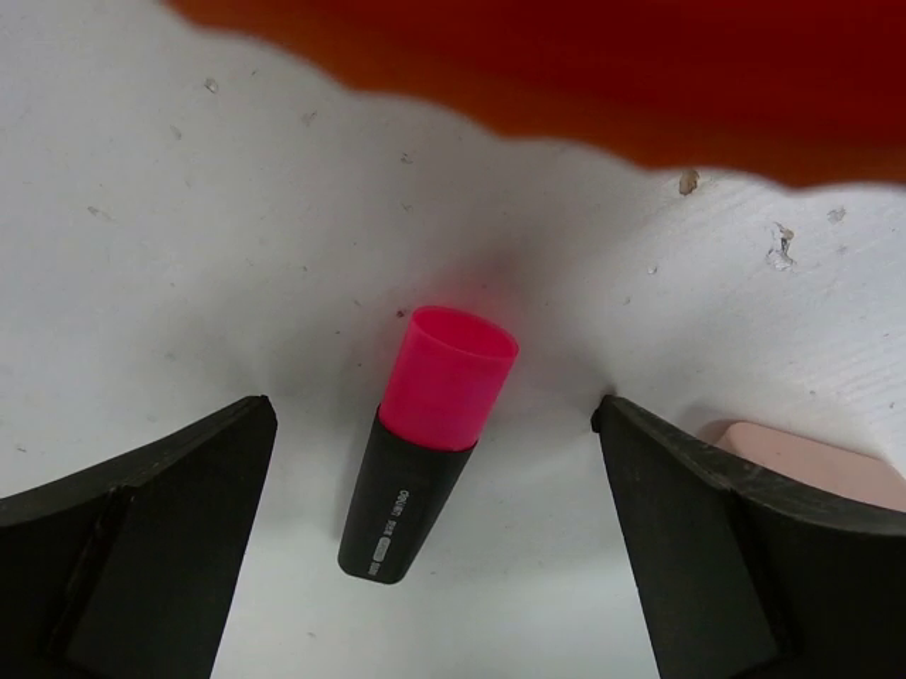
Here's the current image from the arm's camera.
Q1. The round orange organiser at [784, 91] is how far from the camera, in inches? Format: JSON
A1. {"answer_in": 4.0}

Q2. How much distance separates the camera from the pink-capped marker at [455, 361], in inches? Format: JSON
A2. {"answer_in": 4.8}

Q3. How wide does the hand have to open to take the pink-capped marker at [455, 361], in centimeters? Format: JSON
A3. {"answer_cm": 2.6}

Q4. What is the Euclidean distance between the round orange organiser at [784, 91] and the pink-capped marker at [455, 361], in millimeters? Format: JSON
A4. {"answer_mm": 83}

